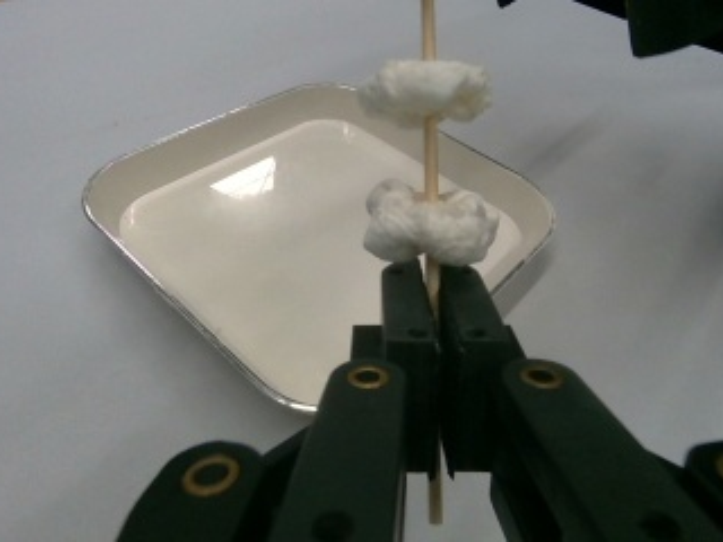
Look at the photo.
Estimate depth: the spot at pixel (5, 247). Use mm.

191 millimetres.

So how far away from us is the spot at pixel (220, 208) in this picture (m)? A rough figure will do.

0.21 metres.

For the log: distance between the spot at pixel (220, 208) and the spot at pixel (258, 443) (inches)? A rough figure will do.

4 inches.

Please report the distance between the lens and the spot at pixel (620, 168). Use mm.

270 millimetres.

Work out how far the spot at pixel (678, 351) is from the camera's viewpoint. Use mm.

185 millimetres.

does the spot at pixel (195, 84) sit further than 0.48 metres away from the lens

No.

